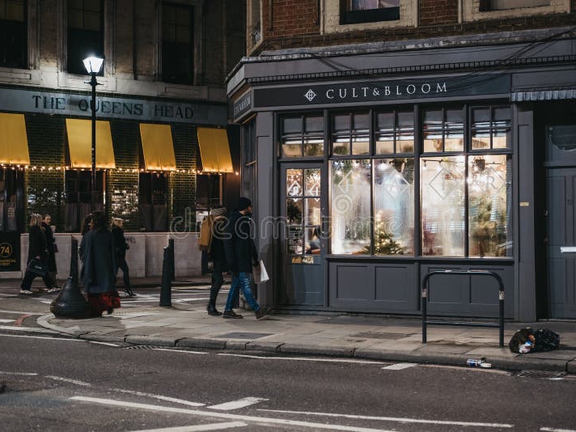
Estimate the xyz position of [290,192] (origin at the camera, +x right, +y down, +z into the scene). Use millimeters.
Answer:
(37, -416, 15320)

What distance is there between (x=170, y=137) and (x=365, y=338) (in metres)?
16.5

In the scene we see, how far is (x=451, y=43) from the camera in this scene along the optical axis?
45.7 ft

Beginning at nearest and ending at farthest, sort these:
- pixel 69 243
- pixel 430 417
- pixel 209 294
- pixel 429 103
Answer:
pixel 430 417 < pixel 429 103 < pixel 209 294 < pixel 69 243

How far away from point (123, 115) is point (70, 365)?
17491mm

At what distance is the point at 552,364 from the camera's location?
9.49 meters

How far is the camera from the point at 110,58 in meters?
26.3

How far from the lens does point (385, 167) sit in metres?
14.7

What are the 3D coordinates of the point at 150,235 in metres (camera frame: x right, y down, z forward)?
(-4.20, 0.61, 26.04)

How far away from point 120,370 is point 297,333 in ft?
11.4

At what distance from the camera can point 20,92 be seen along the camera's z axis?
24.9 metres

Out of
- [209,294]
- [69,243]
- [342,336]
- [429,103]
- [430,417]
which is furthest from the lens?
[69,243]

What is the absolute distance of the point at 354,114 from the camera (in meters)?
14.9

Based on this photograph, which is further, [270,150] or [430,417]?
[270,150]

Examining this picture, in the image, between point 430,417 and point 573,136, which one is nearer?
point 430,417

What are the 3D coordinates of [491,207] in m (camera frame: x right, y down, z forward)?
(3.35, -0.14, 13.98)

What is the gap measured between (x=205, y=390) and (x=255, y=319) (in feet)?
20.0

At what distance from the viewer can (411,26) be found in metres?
14.5

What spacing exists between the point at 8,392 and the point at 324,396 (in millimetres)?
3001

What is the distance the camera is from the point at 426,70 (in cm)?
1409

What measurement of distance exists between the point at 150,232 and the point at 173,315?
11.5 m

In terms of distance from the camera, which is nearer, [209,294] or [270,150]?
[270,150]

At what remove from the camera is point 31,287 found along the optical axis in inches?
840
